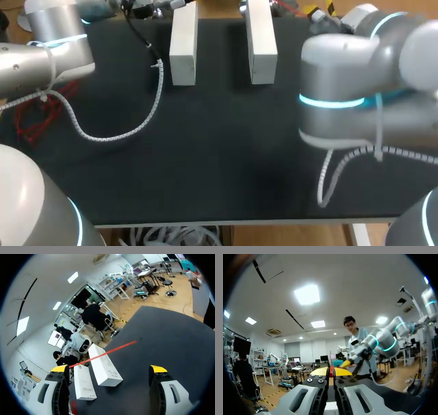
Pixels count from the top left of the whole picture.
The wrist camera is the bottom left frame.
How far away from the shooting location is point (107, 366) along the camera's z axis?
0.31 metres

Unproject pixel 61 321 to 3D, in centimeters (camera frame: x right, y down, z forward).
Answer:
(-385.7, -114.2, 473.2)

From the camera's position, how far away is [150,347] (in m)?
0.29

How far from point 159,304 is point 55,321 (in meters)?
6.50

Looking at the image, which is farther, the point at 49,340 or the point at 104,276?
the point at 104,276

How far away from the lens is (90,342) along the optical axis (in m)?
1.53

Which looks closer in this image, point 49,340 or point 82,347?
point 82,347

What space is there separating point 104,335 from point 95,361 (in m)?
1.95

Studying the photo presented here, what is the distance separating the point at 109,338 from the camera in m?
1.99

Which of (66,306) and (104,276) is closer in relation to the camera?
(104,276)

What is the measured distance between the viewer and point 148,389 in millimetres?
186

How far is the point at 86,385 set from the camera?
34.1 centimetres

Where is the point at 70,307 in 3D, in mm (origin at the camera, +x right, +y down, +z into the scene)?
(-3158, -2326, 4746)

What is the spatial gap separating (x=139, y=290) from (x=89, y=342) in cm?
220.6

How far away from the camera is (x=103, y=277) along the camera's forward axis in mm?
3329

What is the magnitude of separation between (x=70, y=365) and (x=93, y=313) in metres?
1.31

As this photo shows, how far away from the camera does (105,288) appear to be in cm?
365.2
